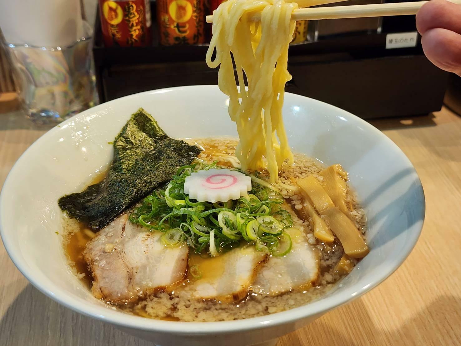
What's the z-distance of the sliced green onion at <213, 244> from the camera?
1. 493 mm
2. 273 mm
2. 273 mm
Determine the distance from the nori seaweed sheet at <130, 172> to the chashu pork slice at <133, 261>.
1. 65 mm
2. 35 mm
1. 65 mm
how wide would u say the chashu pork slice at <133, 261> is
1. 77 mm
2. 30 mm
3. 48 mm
3. 48 mm
